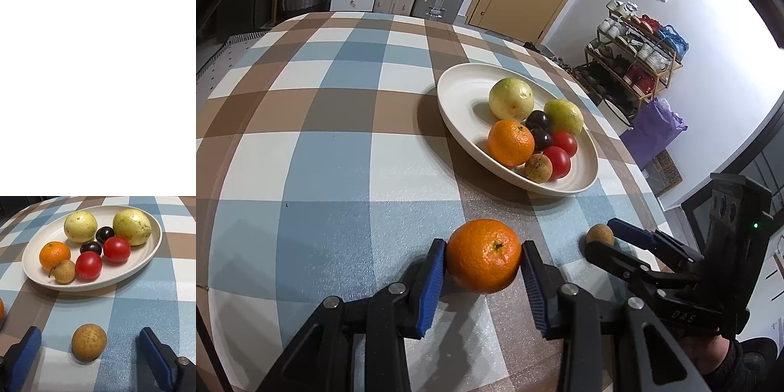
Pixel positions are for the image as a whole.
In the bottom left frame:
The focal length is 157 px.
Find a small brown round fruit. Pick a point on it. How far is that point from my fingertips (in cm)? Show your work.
Where the fingertips would meet: pixel (91, 332), depth ~ 12.9 cm
Small brown round fruit: pixel (89, 342), depth ~ 10.9 cm
Ahead = object depth - fingertip depth = 10.9 - 12.9 = -2.0 cm
Right of the fingertips ~ -0.1 cm
Down from the fingertips ~ 0.2 cm
Total distance = sqrt(ahead**2 + right**2 + down**2) = sqrt((-2.0)**2 + (-0.1)**2 + 0.2**2) = 2.0 cm
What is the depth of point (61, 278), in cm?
17.0
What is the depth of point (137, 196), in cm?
33.4
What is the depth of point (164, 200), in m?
0.30
